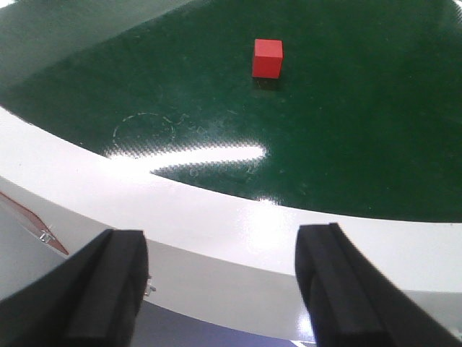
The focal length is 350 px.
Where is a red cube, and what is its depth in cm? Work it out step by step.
Position in the image: (268, 56)
Endpoints: (266, 78), (269, 39)
Apparent span = sqrt((269 - 266)**2 + (78 - 39)**2) = 39 px
Physical span ~ 4.8 cm
Depth = focal length * physical span / apparent span = 350 * 4.8 / 39 = 43.1 cm
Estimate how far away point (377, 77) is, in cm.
47.3
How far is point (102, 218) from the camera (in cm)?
29.6
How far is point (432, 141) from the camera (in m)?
0.405
